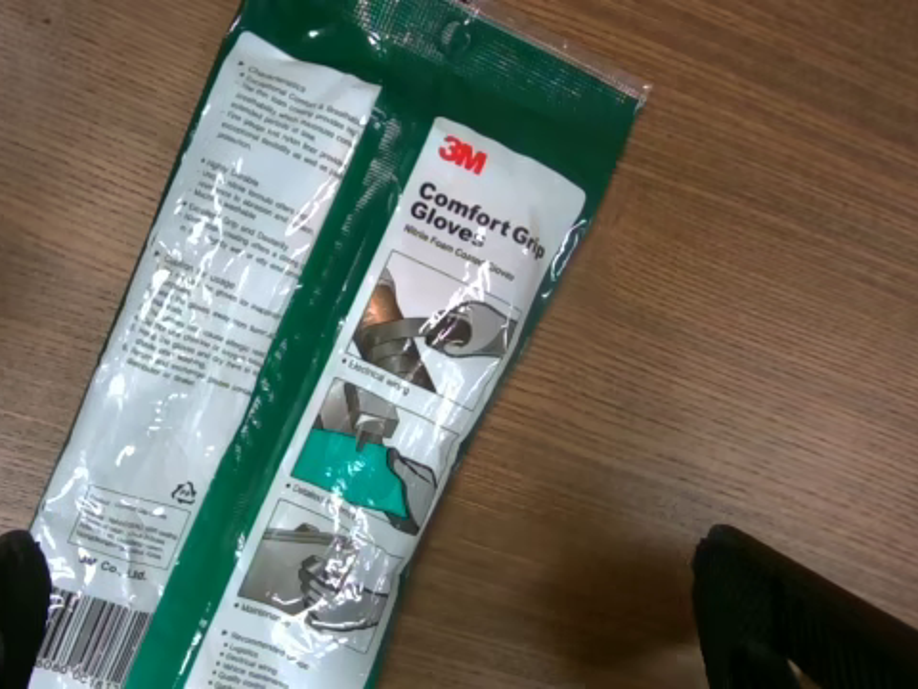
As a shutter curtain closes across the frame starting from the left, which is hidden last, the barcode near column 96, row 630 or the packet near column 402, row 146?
the packet
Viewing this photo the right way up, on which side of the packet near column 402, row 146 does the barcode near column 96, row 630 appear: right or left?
left
